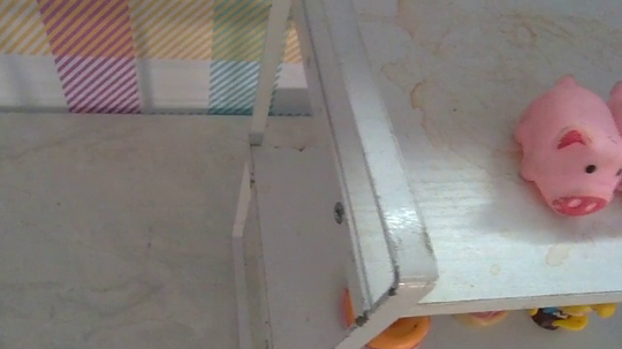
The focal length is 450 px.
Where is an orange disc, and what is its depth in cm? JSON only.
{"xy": [401, 339], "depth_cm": 29.3}
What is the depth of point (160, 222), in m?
0.51
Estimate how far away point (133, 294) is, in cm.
45.9
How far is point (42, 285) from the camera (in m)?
0.45
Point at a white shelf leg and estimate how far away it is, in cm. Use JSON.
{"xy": [275, 39], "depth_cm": 27.1}
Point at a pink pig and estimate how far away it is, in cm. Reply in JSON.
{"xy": [577, 156], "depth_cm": 14.6}
